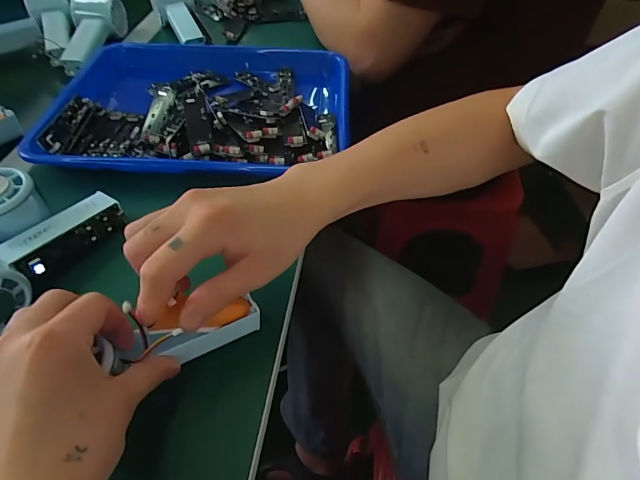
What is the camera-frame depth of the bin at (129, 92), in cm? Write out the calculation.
Opposite edges: (24, 135), (349, 144)
True size parallel to the image plane ≈ 40.3 cm
Apparent size = sqrt((349 - 24)^2 + (144 - 135)^2) = 325 px
Focal length ≈ 400 px
Distance = focal length * true size / apparent size = 400 * 40.3 / 325 = 49.6 cm
